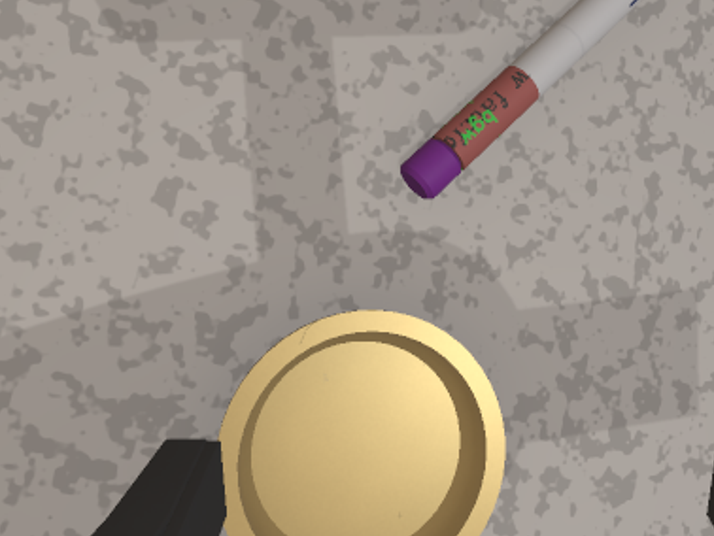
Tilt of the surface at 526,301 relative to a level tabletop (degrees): 0°
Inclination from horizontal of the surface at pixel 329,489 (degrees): 0°
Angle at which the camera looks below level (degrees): 78°
